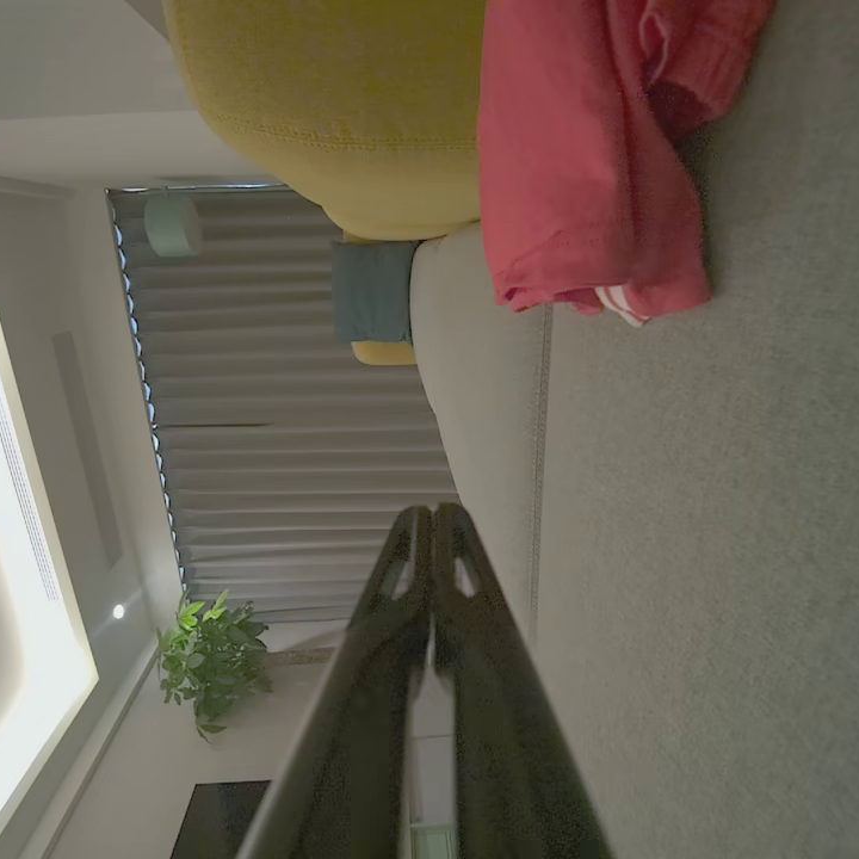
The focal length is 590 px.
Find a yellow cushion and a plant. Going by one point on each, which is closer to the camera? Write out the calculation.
Yellow cushion: pixel (334, 81), depth ≈ 46.8 cm
Plant: pixel (212, 646), depth ≈ 360.1 cm
Comparison: 46.8 < 360.1
Closer to the camera: yellow cushion
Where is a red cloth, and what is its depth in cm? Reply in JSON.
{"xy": [610, 73], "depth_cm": 16.9}
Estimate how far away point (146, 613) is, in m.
4.432
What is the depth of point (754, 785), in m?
0.186
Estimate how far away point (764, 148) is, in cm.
16.5
